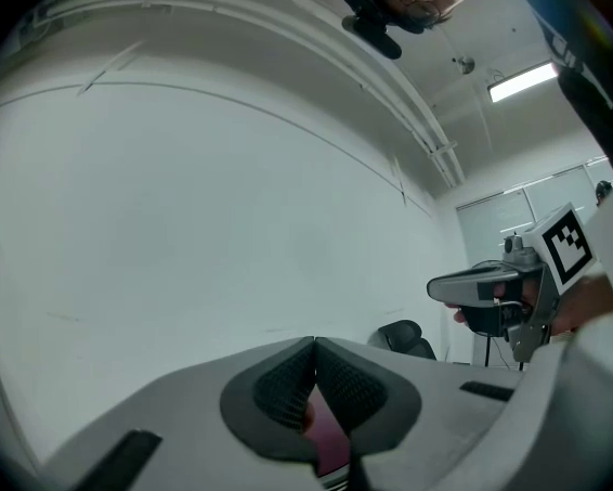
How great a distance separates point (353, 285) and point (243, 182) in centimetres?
70.4

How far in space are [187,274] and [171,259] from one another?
0.072 metres

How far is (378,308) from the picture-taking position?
2.823ft

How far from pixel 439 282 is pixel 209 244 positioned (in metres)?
0.603

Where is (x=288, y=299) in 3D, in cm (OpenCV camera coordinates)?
(-7.0, 20.8, 60.4)

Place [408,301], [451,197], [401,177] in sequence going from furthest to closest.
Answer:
[451,197] > [401,177] > [408,301]

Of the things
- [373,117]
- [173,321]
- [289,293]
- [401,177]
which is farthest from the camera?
[373,117]

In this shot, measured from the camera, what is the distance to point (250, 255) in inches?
22.81

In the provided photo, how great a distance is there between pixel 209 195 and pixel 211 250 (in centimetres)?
21.1

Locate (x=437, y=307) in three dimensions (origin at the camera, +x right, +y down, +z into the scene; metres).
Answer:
(1.406, 0.648, 1.391)

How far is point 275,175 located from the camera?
733mm

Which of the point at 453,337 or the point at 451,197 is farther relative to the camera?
the point at 451,197

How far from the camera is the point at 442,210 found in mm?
2161

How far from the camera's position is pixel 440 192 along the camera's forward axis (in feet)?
7.331

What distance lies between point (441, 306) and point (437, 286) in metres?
2.027

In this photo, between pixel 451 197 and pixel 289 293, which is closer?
pixel 289 293

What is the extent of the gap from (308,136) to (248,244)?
31.76 inches

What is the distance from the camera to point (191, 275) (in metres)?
0.458

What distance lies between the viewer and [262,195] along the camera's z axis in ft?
2.196

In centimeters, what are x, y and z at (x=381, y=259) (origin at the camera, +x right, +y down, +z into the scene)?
(48.6, 8.7, 99.1)

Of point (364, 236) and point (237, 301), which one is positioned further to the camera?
point (364, 236)

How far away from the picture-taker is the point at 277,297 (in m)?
0.586

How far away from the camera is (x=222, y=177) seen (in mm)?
597
